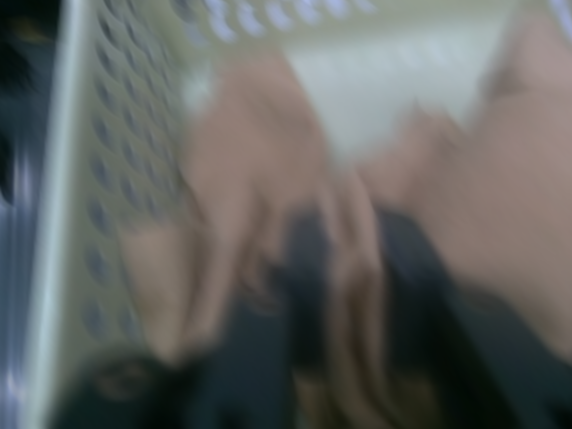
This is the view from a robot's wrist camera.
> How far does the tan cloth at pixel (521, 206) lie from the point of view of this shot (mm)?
91
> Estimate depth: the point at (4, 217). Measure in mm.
1037
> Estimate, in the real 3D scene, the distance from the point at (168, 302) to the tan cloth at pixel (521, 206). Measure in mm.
97
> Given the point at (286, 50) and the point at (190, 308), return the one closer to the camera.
point at (190, 308)
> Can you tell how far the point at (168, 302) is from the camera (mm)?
113
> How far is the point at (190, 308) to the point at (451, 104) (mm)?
156
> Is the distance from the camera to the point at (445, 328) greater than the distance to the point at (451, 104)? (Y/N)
N.
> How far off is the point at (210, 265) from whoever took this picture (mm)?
132
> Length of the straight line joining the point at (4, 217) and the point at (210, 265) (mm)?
1142
